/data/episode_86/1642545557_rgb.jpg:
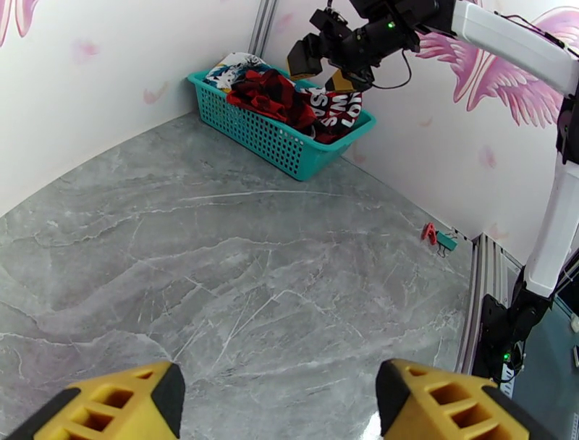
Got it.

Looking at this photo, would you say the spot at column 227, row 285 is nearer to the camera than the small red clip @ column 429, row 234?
Yes.
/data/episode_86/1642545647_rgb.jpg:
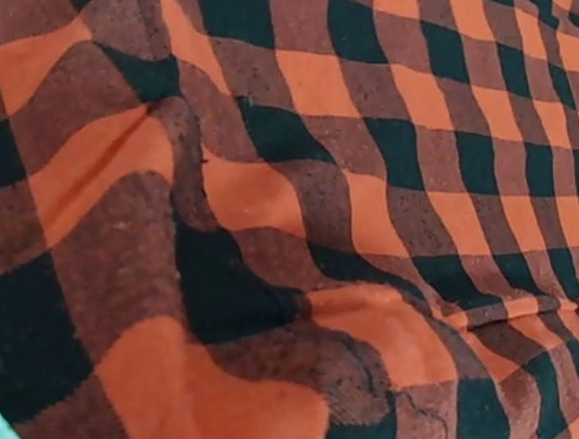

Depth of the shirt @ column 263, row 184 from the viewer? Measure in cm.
24.0 centimetres.
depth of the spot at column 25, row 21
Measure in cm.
18.2 centimetres.
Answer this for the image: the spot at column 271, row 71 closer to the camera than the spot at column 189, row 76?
No.
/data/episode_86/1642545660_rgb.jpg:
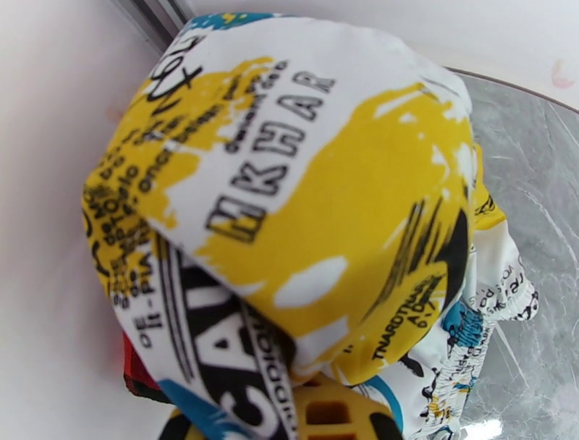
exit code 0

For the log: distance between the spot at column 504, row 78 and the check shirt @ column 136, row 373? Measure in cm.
44.2 centimetres.
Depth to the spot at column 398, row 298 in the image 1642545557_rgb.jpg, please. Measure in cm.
42.3 centimetres.
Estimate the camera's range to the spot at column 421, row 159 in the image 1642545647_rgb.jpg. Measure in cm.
30.5 centimetres.
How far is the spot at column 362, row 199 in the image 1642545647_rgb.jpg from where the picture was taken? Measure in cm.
27.0 centimetres.
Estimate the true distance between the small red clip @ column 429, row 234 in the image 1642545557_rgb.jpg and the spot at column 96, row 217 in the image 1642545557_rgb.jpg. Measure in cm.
58.5 centimetres.
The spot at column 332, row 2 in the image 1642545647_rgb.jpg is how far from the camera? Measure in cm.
29.0 centimetres.
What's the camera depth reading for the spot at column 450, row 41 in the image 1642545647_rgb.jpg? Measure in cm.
34.4 centimetres.
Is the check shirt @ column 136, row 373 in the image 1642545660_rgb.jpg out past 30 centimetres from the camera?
No.
